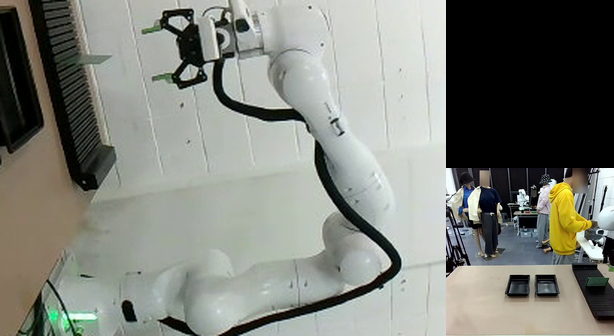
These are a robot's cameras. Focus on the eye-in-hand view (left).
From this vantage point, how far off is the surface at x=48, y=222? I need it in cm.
81.3
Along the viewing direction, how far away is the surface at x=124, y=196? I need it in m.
2.246
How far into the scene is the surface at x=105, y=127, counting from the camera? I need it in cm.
218.1
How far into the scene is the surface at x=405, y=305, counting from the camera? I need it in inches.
94.7
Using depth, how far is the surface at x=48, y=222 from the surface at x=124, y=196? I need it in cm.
144.0
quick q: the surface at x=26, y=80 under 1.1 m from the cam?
yes
